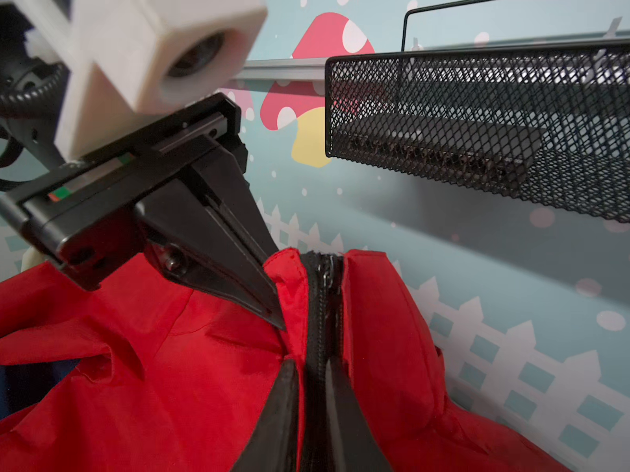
1. From the camera's point of view, which is nearer: pixel [375, 104] or the zipper at [324, 311]?
Of pixel [375, 104] and the zipper at [324, 311], nearest the camera position is the zipper at [324, 311].
2. From the camera's point of view, which is nearer: pixel [373, 125] or pixel [444, 71]?
Of pixel [373, 125] and pixel [444, 71], nearest the camera position is pixel [444, 71].
3. From the camera's point of view, which is nearer: pixel [89, 233] or pixel [565, 271]?
Of pixel [89, 233] and pixel [565, 271], nearest the camera position is pixel [89, 233].
4. From the camera's point of view, which is nearer: pixel [348, 362] or pixel [491, 168]?
Of pixel [348, 362] and pixel [491, 168], nearest the camera position is pixel [348, 362].
5. how far apart the zipper at [324, 311] and pixel [89, 233]
From the zipper at [324, 311] to pixel [89, 233] it is 3.4 inches.
6. what's the real distance pixel [348, 362] to pixel [565, 271]
Pixel [348, 362] and pixel [565, 271] are 13.7 inches apart.
7. Checking: how far is pixel [444, 71] from pixel [375, 104]?
Straight-line distance, pixel [444, 71] to pixel [375, 104]: 2.3 inches.
8. Now find how far pixel [491, 168] is from pixel [373, 125].
Going straight from pixel [373, 125] to pixel [491, 168] covers 3.8 inches.
